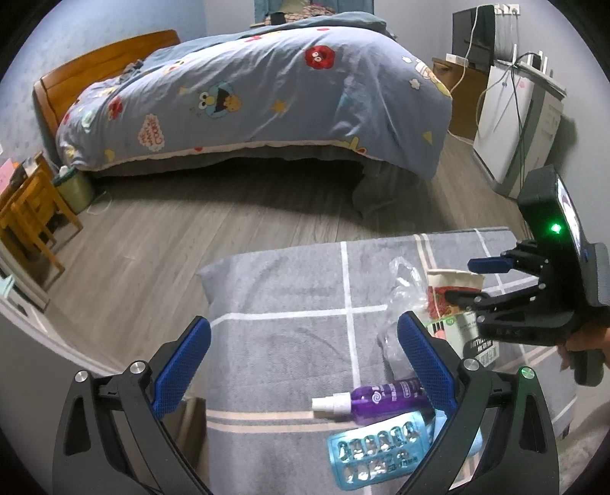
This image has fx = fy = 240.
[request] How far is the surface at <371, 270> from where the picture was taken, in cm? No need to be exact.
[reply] 30 centimeters
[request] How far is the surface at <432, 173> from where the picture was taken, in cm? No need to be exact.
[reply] 57 centimeters
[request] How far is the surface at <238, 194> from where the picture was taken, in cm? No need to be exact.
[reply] 80 centimeters
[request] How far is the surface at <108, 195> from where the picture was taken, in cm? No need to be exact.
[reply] 94 centimeters
